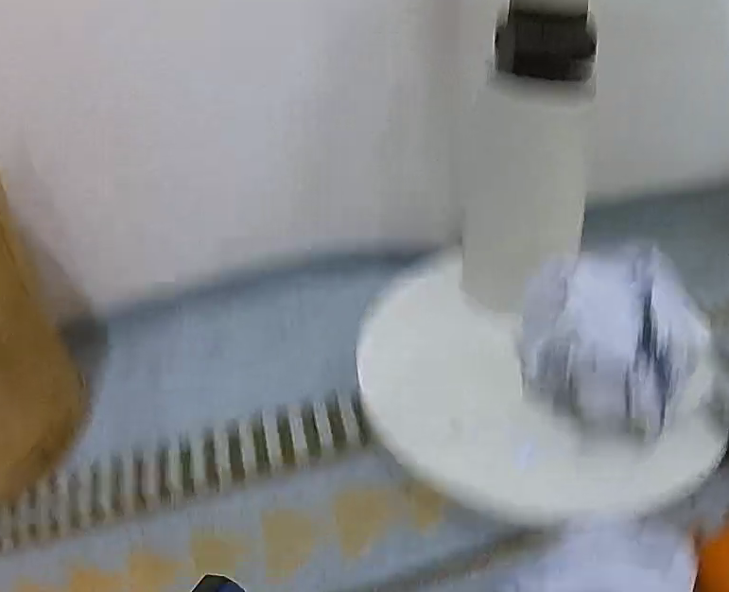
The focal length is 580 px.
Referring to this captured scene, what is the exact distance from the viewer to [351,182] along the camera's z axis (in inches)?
9.57

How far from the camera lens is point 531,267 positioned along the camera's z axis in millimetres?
187

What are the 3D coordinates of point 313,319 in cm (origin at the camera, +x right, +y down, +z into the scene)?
(-2.0, 0.9, 23.2)

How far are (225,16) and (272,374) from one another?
132 millimetres

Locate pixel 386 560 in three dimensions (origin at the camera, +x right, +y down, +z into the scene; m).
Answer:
(0.004, 0.071, 0.146)

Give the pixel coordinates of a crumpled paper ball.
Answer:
[612,341]

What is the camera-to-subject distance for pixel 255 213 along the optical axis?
240 millimetres

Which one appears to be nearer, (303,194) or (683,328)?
(683,328)

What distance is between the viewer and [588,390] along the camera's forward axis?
0.478 ft

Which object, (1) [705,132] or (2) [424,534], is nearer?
(2) [424,534]

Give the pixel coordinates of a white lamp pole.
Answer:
(550, 20)

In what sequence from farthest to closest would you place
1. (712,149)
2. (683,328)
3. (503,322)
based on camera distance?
(712,149)
(503,322)
(683,328)

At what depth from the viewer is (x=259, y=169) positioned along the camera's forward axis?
0.229 metres

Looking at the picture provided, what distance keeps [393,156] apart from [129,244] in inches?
4.50

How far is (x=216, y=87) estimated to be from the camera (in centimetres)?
20.6

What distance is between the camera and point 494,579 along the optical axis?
13.8cm

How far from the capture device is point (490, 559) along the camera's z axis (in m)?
0.143

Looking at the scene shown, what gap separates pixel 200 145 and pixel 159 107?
0.076ft

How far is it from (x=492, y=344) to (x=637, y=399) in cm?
5.9
